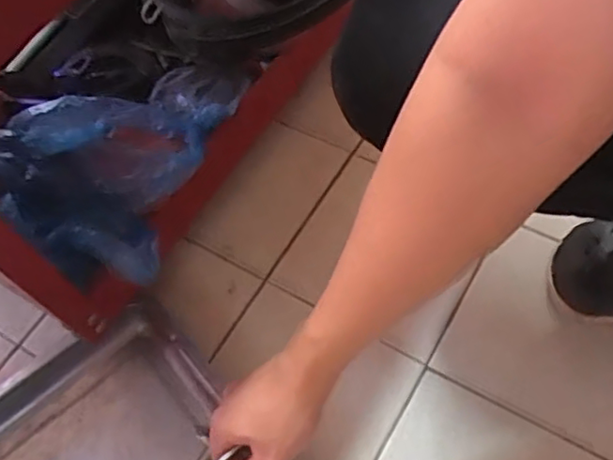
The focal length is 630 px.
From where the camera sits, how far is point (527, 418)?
60.7 centimetres

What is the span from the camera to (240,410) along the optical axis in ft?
1.441

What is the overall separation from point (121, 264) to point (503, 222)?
355mm

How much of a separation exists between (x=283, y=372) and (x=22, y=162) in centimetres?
33.1

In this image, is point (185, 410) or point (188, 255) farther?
point (188, 255)

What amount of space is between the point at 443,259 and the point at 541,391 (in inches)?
14.03

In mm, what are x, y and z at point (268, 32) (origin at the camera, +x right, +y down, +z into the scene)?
(-42, -214, 678)

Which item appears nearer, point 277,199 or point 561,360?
point 561,360

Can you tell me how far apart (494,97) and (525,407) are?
432 mm

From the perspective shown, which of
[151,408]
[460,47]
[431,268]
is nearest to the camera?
[460,47]

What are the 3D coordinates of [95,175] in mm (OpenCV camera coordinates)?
(-197, -51, 589)

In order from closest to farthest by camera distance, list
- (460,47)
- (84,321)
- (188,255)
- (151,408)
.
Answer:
(460,47)
(84,321)
(151,408)
(188,255)

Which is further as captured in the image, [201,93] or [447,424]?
[201,93]

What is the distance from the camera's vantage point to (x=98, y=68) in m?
0.692

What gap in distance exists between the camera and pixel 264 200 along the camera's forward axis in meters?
0.743

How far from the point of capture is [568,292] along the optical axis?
614mm

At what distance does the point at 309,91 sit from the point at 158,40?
19.1 centimetres

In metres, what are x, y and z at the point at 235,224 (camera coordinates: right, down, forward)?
(-0.083, -0.006, 0.726)

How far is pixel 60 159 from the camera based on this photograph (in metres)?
0.587

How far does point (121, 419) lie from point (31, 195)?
240 mm

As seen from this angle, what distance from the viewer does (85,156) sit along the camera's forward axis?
0.590 metres

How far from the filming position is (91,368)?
2.129 ft

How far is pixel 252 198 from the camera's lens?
74.0 centimetres
